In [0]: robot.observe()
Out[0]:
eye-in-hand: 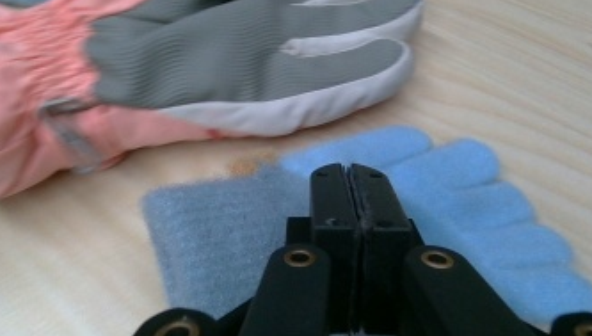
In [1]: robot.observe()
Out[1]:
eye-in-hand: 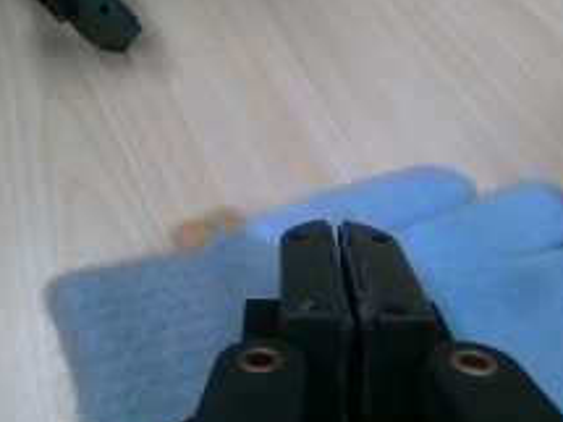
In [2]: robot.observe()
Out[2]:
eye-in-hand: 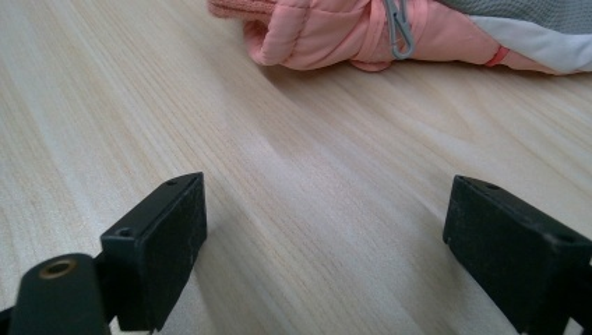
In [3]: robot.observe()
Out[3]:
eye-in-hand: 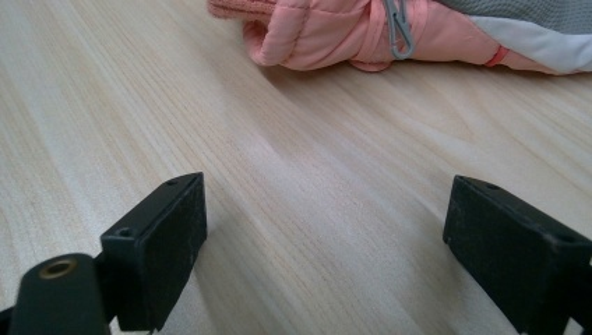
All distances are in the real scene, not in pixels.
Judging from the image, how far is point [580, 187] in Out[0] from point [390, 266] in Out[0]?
Estimated: 118 millimeters.
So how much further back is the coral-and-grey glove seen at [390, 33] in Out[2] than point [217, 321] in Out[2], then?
Depth difference is 25 millimeters.
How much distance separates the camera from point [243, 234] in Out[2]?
Maybe 104 millimeters.
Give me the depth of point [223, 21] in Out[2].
156 millimeters from the camera.
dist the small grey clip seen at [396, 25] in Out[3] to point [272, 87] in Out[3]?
The distance is about 56 millimeters.
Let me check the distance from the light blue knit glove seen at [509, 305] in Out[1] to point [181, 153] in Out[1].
~101 millimeters
